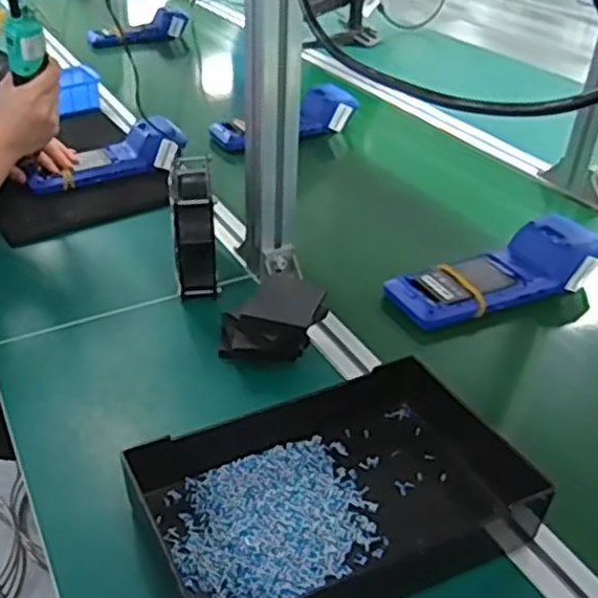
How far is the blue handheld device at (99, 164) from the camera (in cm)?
99.8
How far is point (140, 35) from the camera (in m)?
1.587
